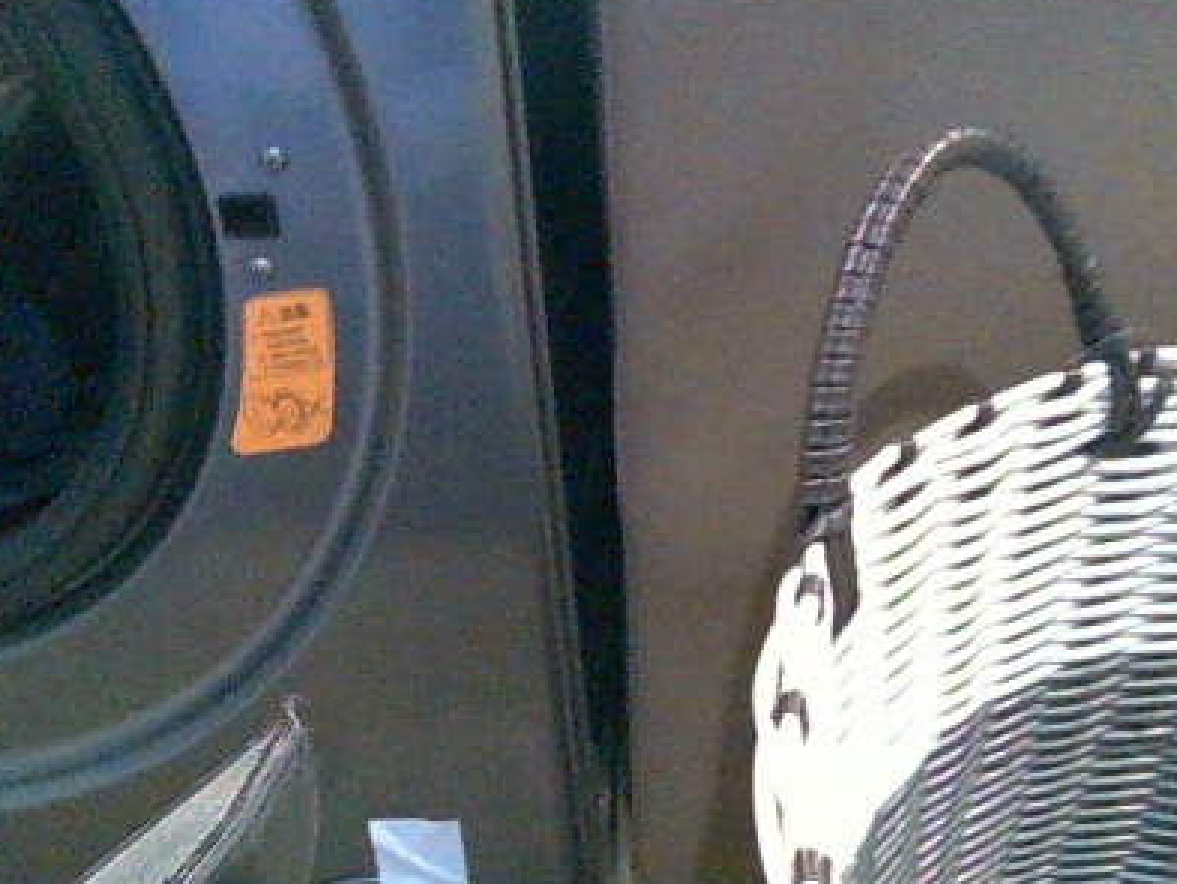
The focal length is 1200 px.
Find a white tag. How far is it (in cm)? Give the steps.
Position in the image: (426, 873)
Endpoints: (377, 880), (470, 869)
Size in pixels = sqrt((470 - 377)^2 + (880 - 869)^2) = 94 px
Physical size ≈ 4.2 cm
Distance = focal length * physical size / size in pixels = 1200 * 4.2 / 94 = 53.6 cm
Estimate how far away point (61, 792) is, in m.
0.504
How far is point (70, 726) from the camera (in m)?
0.493
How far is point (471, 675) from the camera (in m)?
0.465
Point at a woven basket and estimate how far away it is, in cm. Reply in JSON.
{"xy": [1154, 609], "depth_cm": 41.5}
